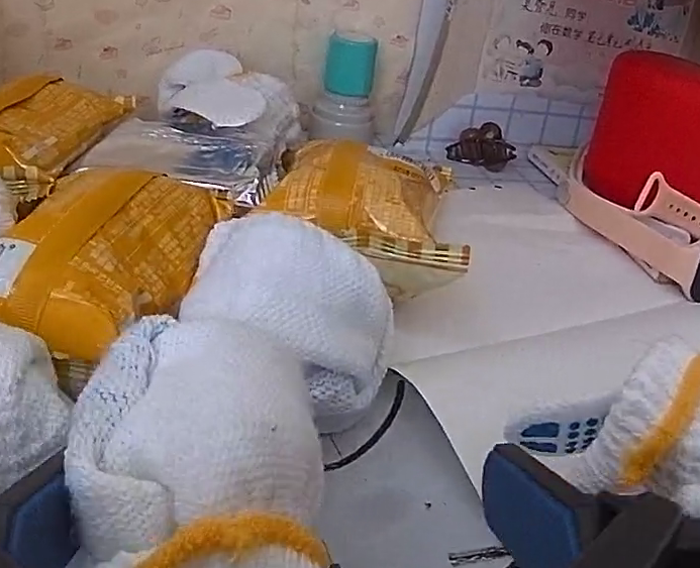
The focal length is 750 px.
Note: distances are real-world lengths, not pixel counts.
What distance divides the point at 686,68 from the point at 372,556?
294 mm

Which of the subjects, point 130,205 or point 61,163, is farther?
point 61,163

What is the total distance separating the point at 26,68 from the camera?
14.38 inches

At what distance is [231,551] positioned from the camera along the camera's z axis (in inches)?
4.10

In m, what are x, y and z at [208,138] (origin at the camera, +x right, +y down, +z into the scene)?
(-0.061, -0.063, 0.320)

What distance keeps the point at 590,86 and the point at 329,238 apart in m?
0.292

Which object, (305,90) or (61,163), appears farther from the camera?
(305,90)

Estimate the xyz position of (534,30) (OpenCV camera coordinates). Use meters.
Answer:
(0.107, -0.143, 0.402)

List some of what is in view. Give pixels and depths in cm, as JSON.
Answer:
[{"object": "pink smartwatch", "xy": [695, 246], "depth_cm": 30.7}, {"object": "red cylinder", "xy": [666, 134], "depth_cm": 33.3}, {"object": "brown hair clip", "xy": [479, 145], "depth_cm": 41.6}, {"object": "teal-capped stamp", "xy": [348, 85], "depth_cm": 39.5}]

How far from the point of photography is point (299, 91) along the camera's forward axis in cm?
41.5

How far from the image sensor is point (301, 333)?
0.182 metres

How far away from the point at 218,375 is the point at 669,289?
261 millimetres

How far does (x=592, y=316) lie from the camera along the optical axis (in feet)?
0.967

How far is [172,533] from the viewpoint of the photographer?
10.7 cm

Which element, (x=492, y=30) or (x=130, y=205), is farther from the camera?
(x=492, y=30)

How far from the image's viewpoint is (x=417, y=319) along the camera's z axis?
0.271 meters

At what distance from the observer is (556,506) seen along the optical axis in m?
0.110

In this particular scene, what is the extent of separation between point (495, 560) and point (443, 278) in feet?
0.325
